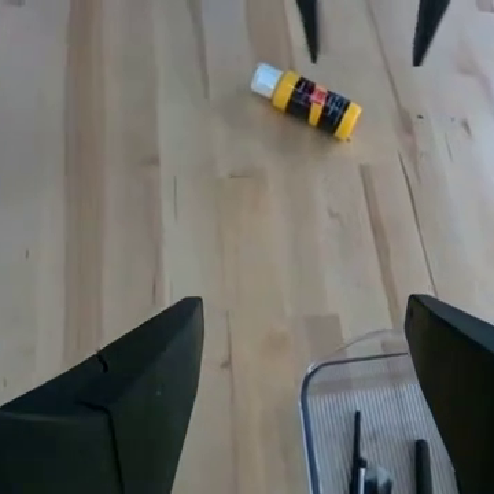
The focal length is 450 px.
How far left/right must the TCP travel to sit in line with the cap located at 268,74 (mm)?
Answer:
17 mm left
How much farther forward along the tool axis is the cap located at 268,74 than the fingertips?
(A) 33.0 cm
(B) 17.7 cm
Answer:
A
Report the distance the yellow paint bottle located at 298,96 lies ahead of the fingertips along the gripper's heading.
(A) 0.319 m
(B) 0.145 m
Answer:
A
